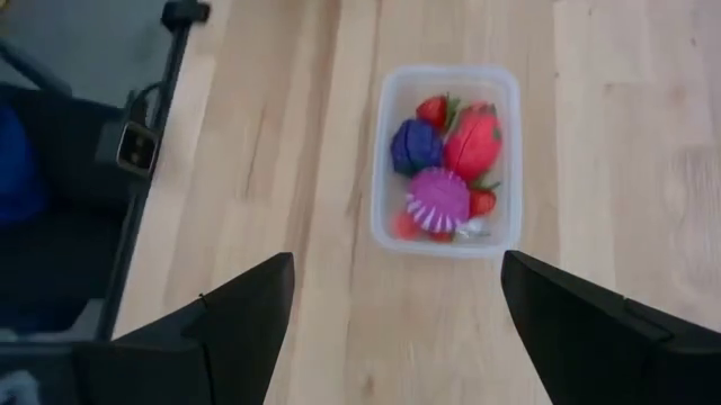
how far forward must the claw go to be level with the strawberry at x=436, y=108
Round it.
I'd say 26 cm.

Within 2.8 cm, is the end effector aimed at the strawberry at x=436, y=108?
No.

